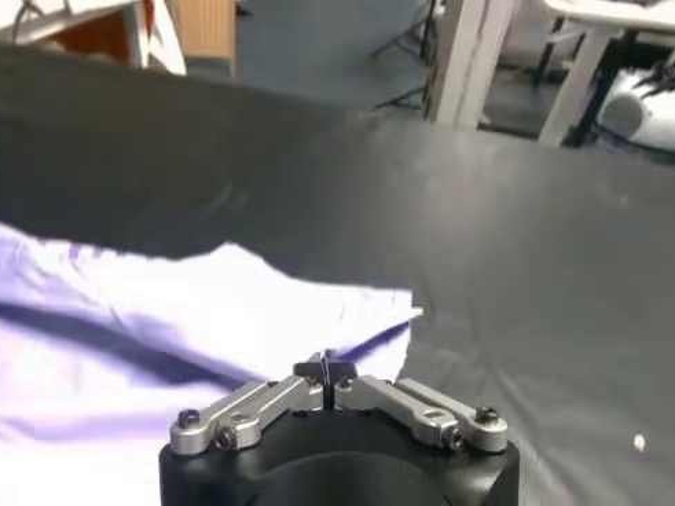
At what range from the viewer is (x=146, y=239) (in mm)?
342

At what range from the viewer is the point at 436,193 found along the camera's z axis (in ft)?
1.430

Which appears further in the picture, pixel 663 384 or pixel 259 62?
pixel 259 62

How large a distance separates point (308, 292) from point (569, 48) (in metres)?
3.620

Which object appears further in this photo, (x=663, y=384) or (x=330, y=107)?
(x=330, y=107)

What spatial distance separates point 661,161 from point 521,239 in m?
2.493

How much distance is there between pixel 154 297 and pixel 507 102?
114.50 inches

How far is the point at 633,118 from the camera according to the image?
234.5 centimetres

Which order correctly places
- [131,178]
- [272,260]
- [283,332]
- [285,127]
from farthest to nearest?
[285,127], [131,178], [272,260], [283,332]

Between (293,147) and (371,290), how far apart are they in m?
0.211

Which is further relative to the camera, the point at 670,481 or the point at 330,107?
the point at 330,107

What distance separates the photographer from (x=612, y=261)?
38.7cm

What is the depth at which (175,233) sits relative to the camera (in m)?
0.352

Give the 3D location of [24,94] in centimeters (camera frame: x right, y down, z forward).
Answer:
(-36.8, -18.7, 50.1)

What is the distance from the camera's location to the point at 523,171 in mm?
484

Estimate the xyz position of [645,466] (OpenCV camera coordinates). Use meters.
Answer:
(0.165, 0.115, 0.254)

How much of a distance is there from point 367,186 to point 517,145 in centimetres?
20.5

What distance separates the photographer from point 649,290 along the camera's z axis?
0.366 m

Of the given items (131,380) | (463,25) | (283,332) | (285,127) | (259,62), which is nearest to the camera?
(131,380)

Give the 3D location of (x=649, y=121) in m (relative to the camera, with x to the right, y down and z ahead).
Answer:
(1.504, -0.634, 2.312)

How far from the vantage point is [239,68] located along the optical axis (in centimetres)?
279.1

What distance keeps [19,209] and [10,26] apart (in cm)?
60.1

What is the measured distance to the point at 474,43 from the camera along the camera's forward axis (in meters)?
1.119
